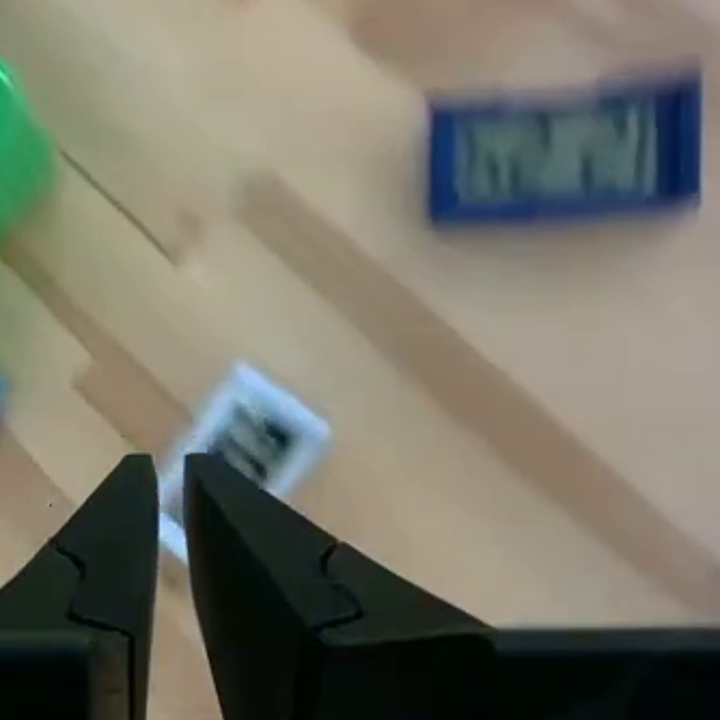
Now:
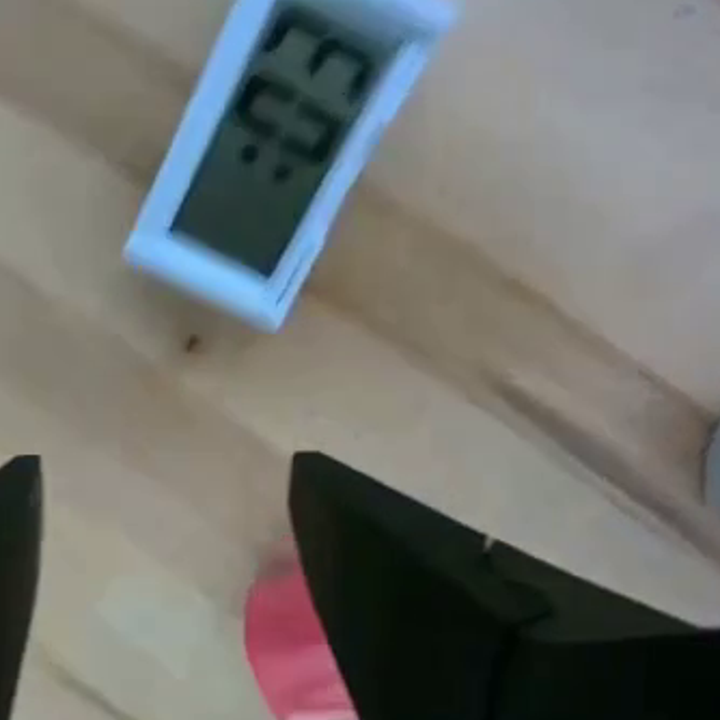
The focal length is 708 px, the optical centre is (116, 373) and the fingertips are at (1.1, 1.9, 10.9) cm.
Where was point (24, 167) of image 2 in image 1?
[94, 447]
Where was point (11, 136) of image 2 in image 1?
[90, 425]
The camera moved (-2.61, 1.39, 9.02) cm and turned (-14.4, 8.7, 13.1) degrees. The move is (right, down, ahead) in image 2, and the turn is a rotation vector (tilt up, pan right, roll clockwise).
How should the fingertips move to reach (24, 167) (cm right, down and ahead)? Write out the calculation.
Match in image 1: (94, 447)
Lens distortion: small
With the camera's turn undone = (94, 447) rotated by (14.4, -8.7, -13.1) degrees = (-18, 285)
Parallax in y = 285 - 167 = 118 px
Pixels from centre = 285 - 373 = -88 px
Depth = (focal length · move down - pixels from centre · move ahead) / parallax = (708 · 1.39 - (-88) · 9.02) / 118 = (984.12 - (-793.76)) / 118 = 1777.88 / 118 = 15.1 cm
Right of the camera = (x - centre x) · depth / focal length = (24 - 116) · 15.1 / 708 = -2.0 cm
Down from the camera = (y - centre y) · depth / focal length = (167 - 373) · 15.1 / 708 = -4.4 cm
From the fingertips = (right, down, depth) - fingertips = (-2.0, -4.4, 15.1) - (1.1, 1.9, 10.9) = (-3.1, -6.3, 4.2) cm
Would the fingertips close on that exact spot? no
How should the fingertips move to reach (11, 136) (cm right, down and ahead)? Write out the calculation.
Match in image 1: (90, 425)
Lens distortion: small
With the camera's turn undone = (90, 425) rotated by (14.4, -8.7, -13.1) degrees = (-28, 264)
Parallax in y = 264 - 136 = 128 px
Pixels from centre = 264 - 373 = -109 px
Depth = (focal length · move down - pixels from centre · move ahead) / parallax = (708 · 1.39 - (-109) · 9.02) / 128 = (984.12 - (-983.18)) / 128 = 1967.3 / 128 = 15.4 cm
Right of the camera = (x - centre x) · depth / focal length = (11 - 116) · 15.4 / 708 = -2.3 cm
Down from the camera = (y - centre y) · depth / focal length = (136 - 373) · 15.4 / 708 = -5.2 cm
From the fingertips = (right, down, depth) - fingertips = (-2.3, -5.2, 15.4) - (1.1, 1.9, 10.9) = (-3.4, -7.1, 4.5) cm
Would the fingertips close on that exact spot? no
